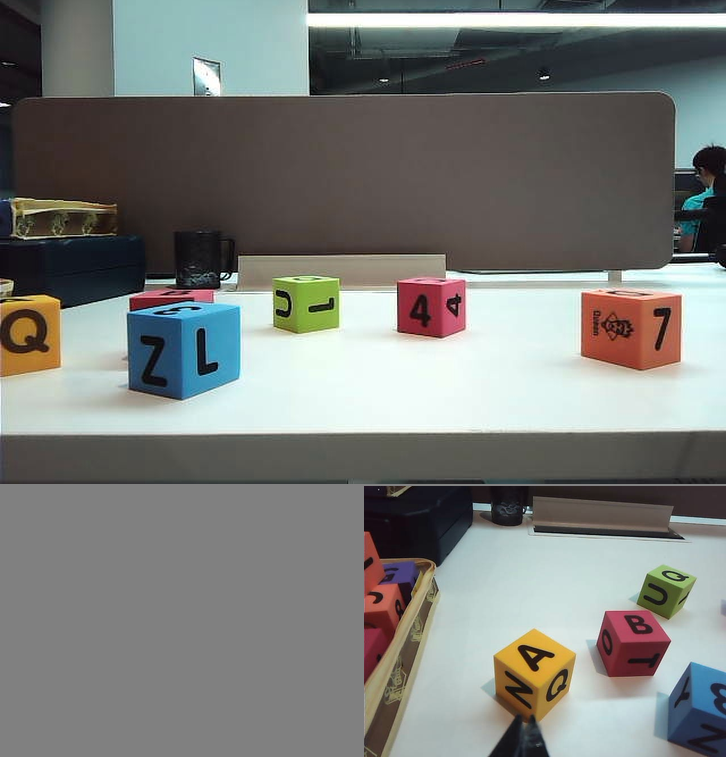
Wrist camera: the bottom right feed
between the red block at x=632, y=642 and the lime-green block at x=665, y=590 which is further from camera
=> the lime-green block
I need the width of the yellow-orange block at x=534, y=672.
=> 7.7 cm
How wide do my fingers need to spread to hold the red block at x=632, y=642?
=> 7.9 cm
